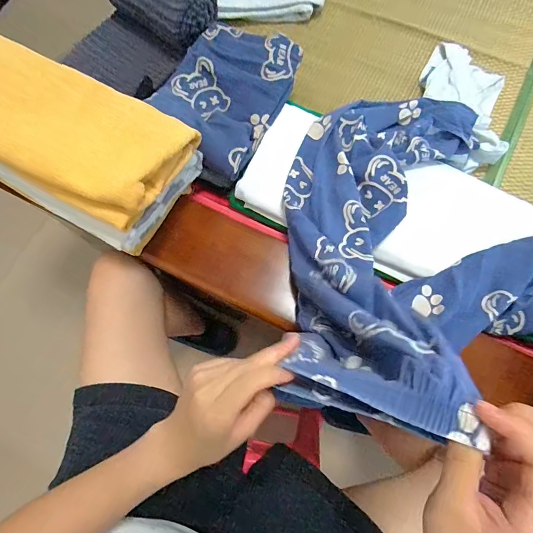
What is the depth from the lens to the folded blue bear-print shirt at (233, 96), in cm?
58.8
